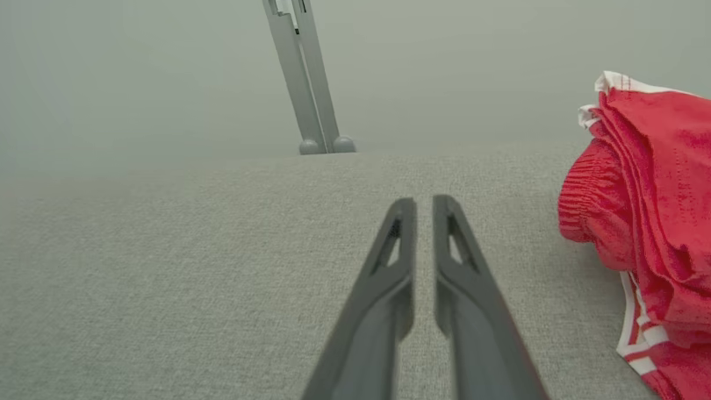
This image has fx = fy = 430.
### distance camera the point at (x=75, y=126)
Roughly is fine.
The point at (x=75, y=126) sits 37in from the camera.

### distance from camera to the point at (x=240, y=252)? Roughly is fine.
The distance between the lens and the point at (x=240, y=252) is 14in.

### Estimate the distance between the camera and the point at (x=240, y=203). Roughly is fine.
Measured from the camera, the point at (x=240, y=203) is 16in away.

### The point at (x=424, y=343) further away than the point at (x=668, y=229)? (Y/N)
Y

